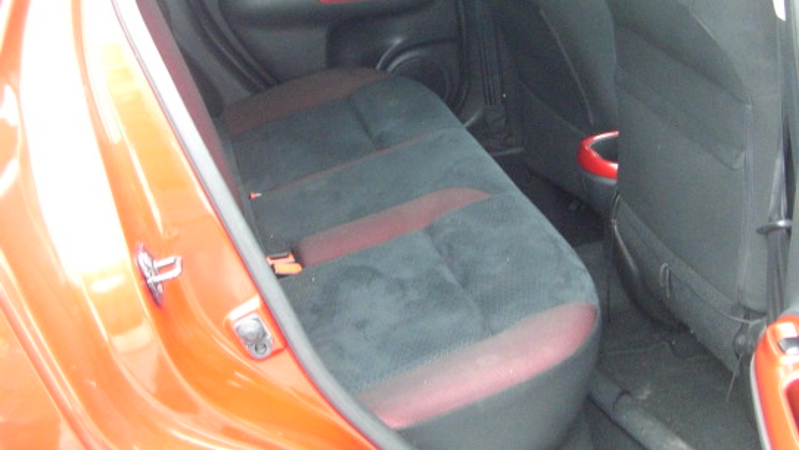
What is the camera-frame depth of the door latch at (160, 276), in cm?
99.0
